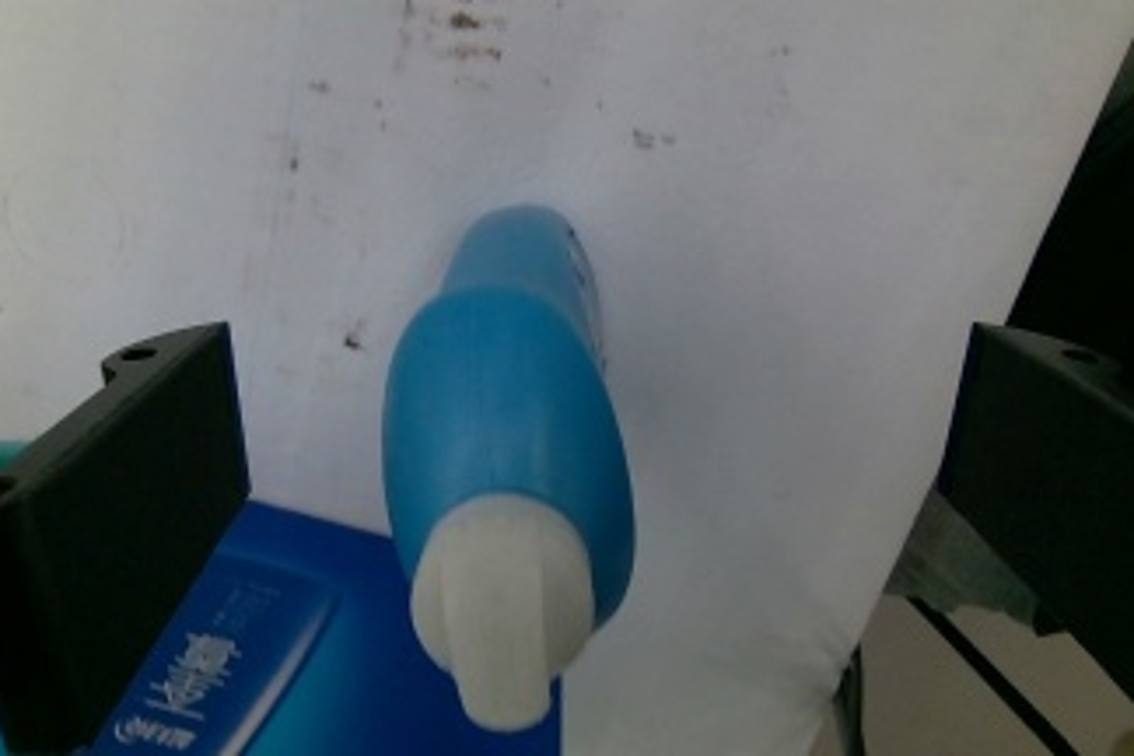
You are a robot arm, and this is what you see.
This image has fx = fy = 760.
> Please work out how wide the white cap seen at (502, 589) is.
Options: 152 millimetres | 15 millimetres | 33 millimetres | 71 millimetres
33 millimetres
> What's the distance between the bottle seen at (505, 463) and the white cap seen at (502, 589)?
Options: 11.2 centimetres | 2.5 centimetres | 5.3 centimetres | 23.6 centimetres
2.5 centimetres
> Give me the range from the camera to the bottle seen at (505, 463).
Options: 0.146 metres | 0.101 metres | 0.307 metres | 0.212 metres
0.146 metres
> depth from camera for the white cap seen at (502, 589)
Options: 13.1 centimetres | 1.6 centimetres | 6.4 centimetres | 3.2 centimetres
13.1 centimetres
